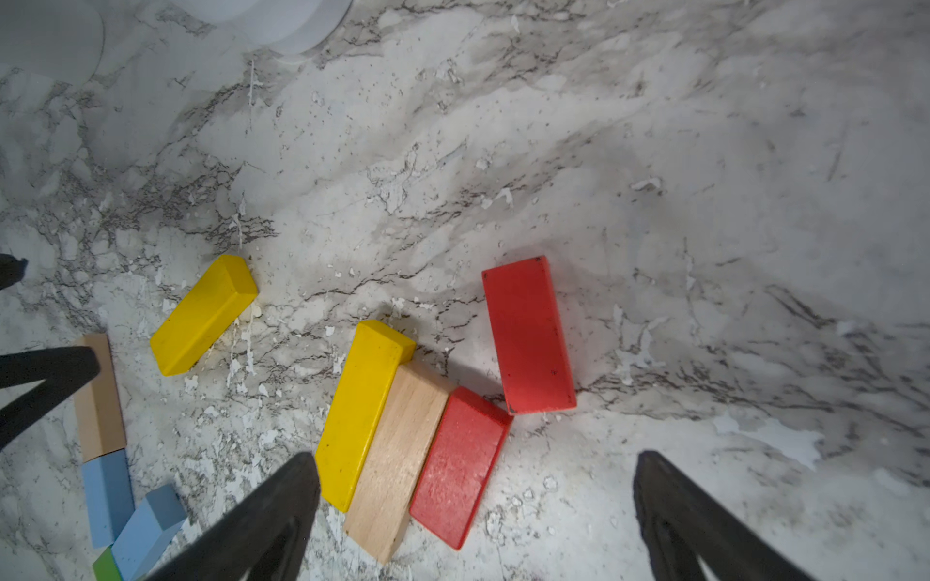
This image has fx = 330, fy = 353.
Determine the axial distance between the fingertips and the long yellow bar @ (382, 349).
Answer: Looks like 7.3 centimetres.
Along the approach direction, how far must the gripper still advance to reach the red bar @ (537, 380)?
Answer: 4.5 centimetres more.
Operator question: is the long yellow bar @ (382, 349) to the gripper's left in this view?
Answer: Yes
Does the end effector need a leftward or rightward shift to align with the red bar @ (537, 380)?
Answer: From what I can see, right.
